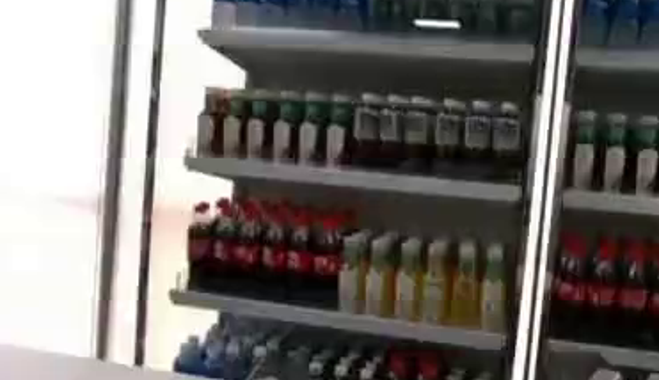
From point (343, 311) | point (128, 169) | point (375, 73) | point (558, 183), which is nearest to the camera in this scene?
point (558, 183)

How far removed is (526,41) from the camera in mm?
1420

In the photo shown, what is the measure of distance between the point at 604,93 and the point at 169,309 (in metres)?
1.70

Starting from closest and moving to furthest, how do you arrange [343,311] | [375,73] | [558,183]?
1. [558,183]
2. [343,311]
3. [375,73]

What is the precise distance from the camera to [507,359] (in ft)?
4.14

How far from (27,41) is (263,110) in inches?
56.70

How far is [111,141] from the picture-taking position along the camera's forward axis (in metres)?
2.40

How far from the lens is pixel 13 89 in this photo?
2596 mm

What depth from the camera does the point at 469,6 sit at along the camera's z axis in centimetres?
146.4

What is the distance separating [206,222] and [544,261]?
894mm

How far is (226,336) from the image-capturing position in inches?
69.77

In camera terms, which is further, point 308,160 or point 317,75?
point 317,75

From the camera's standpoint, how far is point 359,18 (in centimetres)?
157.8

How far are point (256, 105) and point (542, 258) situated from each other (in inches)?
33.45

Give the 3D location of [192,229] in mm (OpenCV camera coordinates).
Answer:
(-355, 109, 1623)

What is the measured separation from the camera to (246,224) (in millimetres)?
1585

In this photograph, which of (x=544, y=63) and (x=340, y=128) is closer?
(x=544, y=63)

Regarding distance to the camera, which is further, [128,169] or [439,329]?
[128,169]

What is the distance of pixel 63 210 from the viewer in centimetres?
250.2

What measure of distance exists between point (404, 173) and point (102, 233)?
4.631 ft

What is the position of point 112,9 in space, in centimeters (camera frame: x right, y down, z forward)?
(-79.8, -66.8, 240.4)

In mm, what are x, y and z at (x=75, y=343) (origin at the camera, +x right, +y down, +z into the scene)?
(-1006, 620, 2471)

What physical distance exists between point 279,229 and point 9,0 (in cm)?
176.1
